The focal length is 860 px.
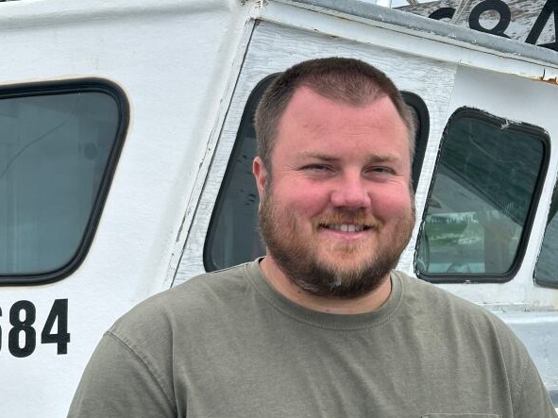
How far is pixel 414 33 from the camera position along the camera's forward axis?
9.71 feet

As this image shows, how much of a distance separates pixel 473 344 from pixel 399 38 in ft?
5.23

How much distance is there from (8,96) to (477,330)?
186 cm

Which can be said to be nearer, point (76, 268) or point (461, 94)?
point (76, 268)

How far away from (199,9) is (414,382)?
1610 millimetres

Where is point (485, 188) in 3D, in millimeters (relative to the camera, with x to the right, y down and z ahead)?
(838, -84, 3485)

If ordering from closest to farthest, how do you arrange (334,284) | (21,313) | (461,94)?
(334,284)
(21,313)
(461,94)

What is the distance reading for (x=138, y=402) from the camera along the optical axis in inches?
55.5

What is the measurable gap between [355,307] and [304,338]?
116mm

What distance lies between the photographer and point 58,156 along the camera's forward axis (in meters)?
2.82

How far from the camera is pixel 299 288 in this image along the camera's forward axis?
1.52 metres

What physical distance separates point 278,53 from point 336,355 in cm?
153

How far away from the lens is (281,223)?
1.52 metres

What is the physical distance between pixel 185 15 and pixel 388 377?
162 cm

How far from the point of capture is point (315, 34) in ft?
9.31

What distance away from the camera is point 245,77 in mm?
2766

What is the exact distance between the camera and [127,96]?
2.78 m

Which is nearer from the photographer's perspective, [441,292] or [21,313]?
[441,292]

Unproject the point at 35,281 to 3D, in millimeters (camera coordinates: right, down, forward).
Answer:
(-764, 228, 2735)

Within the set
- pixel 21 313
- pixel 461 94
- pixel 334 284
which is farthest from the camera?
pixel 461 94

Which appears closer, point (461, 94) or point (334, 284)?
point (334, 284)

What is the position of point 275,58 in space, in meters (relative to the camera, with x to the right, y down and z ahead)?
(-0.01, -0.49, 2.80)

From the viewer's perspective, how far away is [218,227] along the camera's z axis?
109 inches
